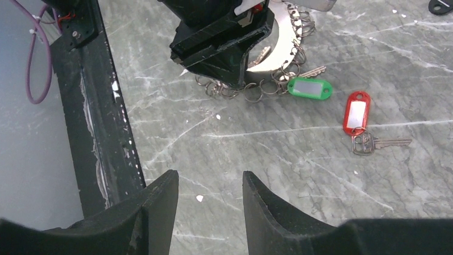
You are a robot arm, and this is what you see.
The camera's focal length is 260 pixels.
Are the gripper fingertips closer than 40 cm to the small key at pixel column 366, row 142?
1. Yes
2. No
1
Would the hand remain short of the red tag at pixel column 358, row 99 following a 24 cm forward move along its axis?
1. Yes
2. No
2
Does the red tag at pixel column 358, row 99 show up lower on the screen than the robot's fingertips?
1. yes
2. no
2
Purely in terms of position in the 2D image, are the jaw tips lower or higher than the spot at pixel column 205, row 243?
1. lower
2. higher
2
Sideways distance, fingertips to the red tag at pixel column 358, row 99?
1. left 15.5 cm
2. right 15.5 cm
2
